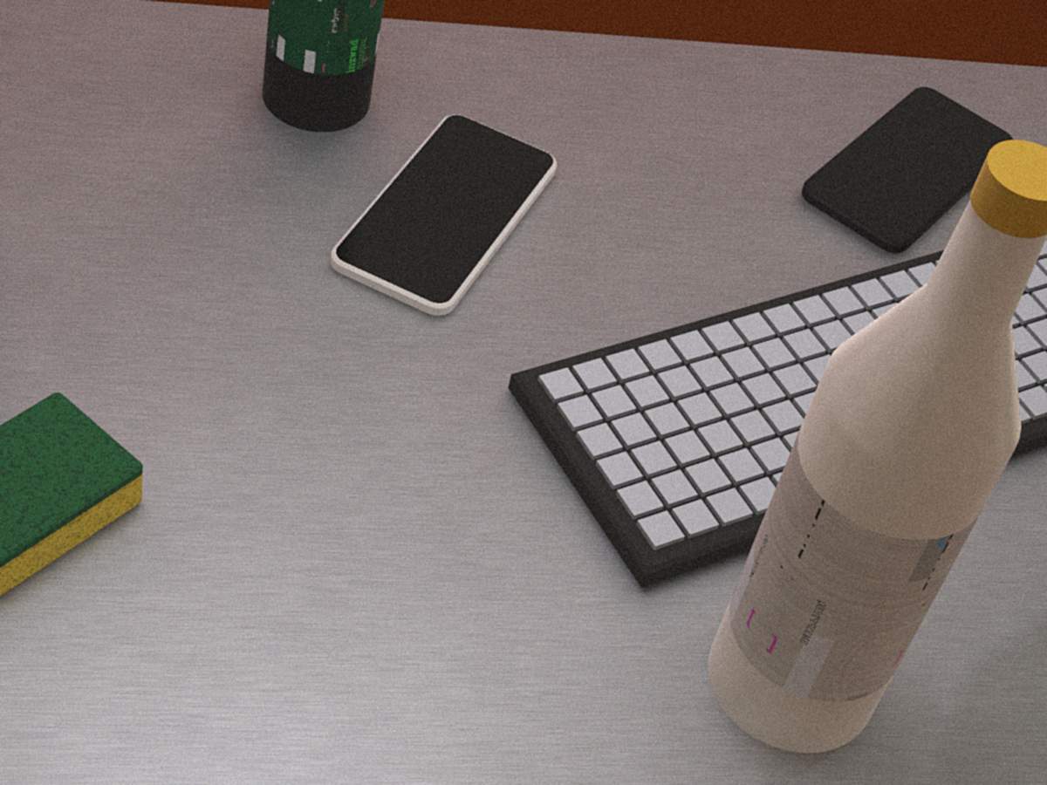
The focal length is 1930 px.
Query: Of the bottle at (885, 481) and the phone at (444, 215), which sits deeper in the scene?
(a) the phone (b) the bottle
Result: (a) the phone
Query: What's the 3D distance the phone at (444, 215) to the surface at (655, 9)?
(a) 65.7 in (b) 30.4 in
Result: (a) 65.7 in
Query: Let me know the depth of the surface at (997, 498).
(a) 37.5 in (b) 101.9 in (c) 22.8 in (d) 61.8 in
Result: (a) 37.5 in
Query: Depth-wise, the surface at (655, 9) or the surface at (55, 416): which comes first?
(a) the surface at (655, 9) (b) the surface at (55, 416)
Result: (b) the surface at (55, 416)
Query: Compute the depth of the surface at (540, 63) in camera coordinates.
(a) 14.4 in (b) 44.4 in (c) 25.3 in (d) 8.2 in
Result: (b) 44.4 in
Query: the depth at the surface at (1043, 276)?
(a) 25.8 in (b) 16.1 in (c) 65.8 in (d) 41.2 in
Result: (d) 41.2 in
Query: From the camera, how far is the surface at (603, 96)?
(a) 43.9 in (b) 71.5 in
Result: (a) 43.9 in
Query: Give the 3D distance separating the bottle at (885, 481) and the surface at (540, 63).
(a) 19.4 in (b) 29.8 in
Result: (a) 19.4 in
